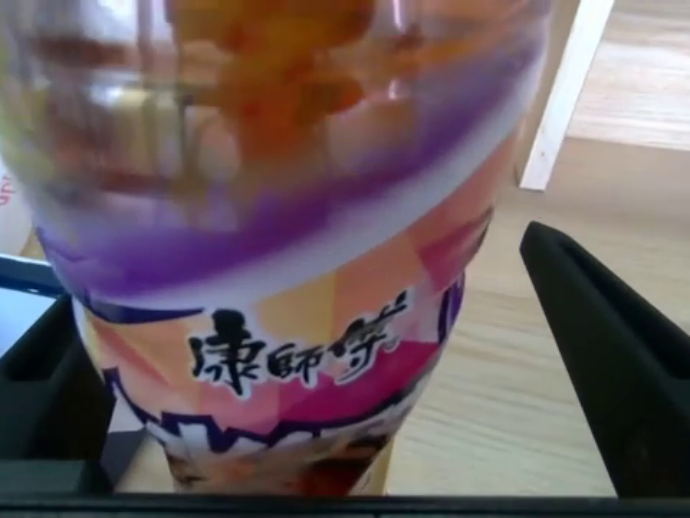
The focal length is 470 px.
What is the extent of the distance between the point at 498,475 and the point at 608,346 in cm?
11.6

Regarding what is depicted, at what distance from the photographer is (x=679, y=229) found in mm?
316

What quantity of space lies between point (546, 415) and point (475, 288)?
7.9cm

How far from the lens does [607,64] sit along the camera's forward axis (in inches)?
15.29

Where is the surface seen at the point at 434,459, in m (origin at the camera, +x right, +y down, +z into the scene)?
(0.035, 0.079, 0.188)

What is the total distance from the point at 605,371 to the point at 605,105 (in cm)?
38.3

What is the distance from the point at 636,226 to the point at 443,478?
0.739 feet

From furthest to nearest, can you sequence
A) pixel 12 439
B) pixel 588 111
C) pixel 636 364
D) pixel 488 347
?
1. pixel 588 111
2. pixel 488 347
3. pixel 636 364
4. pixel 12 439

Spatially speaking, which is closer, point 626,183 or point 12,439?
point 12,439

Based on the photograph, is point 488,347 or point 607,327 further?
point 488,347

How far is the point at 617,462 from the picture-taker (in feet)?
0.290

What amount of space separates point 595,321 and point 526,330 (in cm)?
15.7

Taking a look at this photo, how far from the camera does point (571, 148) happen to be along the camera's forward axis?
0.402 metres

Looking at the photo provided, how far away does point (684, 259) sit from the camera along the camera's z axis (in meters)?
0.292

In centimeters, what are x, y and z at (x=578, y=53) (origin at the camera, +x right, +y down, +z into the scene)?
(13.9, -12.4, 29.4)

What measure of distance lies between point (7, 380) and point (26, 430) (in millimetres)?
13

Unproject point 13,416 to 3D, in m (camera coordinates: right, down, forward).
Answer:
(-0.048, 0.023, 0.064)

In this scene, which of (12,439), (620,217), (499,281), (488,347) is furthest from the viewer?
(620,217)

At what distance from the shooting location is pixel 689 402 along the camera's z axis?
2.94 inches

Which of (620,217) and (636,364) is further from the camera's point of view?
(620,217)

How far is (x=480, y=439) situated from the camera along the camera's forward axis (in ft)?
0.644

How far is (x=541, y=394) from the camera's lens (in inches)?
8.47

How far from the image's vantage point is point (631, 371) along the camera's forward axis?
0.277 feet
